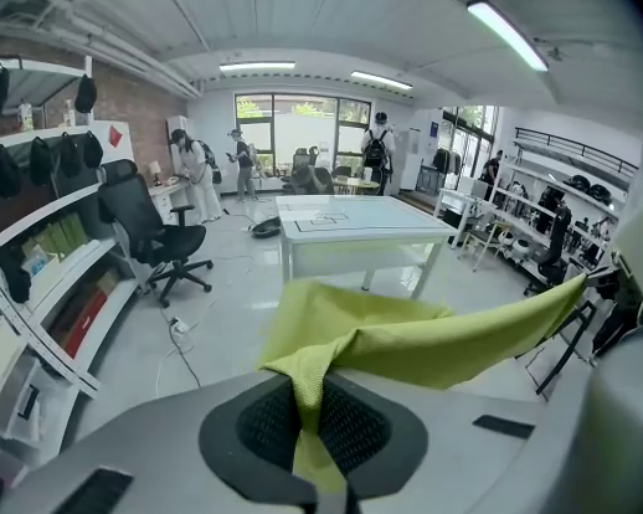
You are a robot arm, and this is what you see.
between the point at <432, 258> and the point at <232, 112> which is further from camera The point at <232, 112>
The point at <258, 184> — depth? Around 6.73 metres
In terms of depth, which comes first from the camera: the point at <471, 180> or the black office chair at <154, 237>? The black office chair at <154, 237>
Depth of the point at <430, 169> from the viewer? Around 7.29 metres
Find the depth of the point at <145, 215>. Around 1.63 metres
